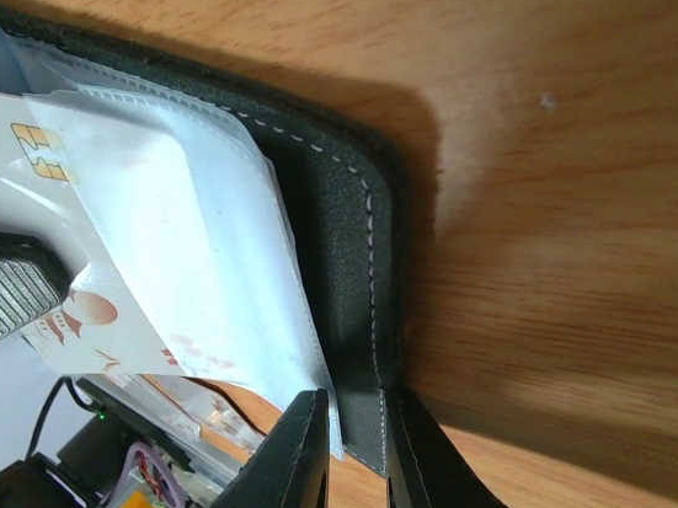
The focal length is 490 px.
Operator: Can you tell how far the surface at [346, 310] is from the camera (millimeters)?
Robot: ~77 mm
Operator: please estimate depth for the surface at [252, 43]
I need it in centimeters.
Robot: ~5.4 cm
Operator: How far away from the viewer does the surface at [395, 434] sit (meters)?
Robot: ~0.077 m
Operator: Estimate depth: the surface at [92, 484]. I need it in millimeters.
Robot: ~460 mm
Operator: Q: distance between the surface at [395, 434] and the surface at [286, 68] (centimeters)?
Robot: ~5.7 cm
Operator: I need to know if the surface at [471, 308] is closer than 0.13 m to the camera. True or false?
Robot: true
